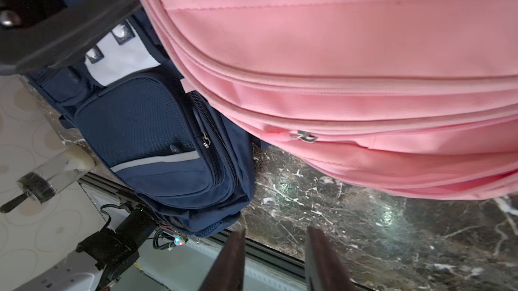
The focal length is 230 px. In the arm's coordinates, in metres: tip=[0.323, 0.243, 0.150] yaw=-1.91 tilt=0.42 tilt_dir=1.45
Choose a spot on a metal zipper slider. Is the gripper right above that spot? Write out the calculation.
Metal zipper slider: at (303, 135)
Going straight down, the gripper lands at: (315, 148)
Offset right in the image ≈ -0.009 m
Offset up in the image ≈ 0.005 m
Image right, in the arm's axes = (cos(yaw), sin(yaw)) = (cos(-1.91), sin(-1.91)) = (-0.333, -0.943)
Image up, in the arm's axes = (-sin(yaw), cos(yaw)) = (0.943, -0.333)
Move = offset right * image right + offset up * image up = -0.009 * (-0.333, -0.943) + 0.005 * (0.943, -0.333) = (0.008, 0.007) m
New position = tip + move = (0.323, 0.243) + (0.008, 0.007) = (0.331, 0.250) m
Length of the move = sqrt(0.008^2 + 0.007^2) = 0.011 m
Lined up (within 0.02 m)? 0.011 < 0.02, so yes
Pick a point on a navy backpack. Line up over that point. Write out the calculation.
Navy backpack: at (150, 129)
Going straight down, the gripper lands at: (315, 148)
Offset right in the image ≈ -0.215 m
Offset up in the image ≈ -0.070 m (measured parallel to the ground, though from here the point appears above the landing spot)
Image right, in the arm's axes = (cos(yaw), sin(yaw)) = (cos(-1.91), sin(-1.91)) = (-0.333, -0.943)
Image up, in the arm's axes = (-sin(yaw), cos(yaw)) = (0.943, -0.333)
Move = offset right * image right + offset up * image up = -0.215 * (-0.333, -0.943) + (-0.070) * (0.943, -0.333) = (0.006, 0.226) m
New position = tip + move = (0.323, 0.243) + (0.006, 0.226) = (0.329, 0.469) m
Length of the move = sqrt(0.006^2 + 0.226^2) = 0.226 m
Lined up before moving (within 0.02 m)? 0.226 >= 0.02, so no
